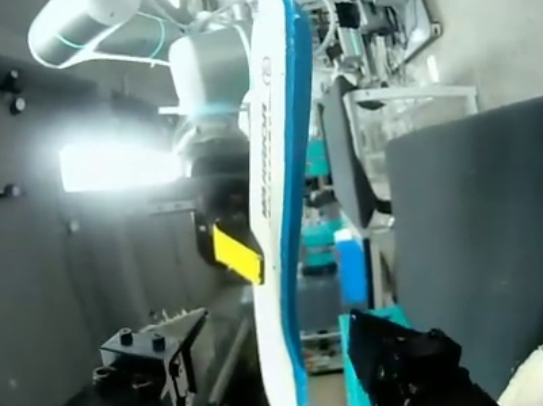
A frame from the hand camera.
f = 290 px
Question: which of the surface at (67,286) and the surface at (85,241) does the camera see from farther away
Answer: surface at (85,241)

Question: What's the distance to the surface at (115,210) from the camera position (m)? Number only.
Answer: 2.93

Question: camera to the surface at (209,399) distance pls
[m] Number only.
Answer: 3.47

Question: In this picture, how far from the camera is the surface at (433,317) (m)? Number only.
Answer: 0.41

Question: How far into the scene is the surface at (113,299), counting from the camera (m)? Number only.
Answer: 2.66

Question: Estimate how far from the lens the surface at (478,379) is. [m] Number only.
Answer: 0.24

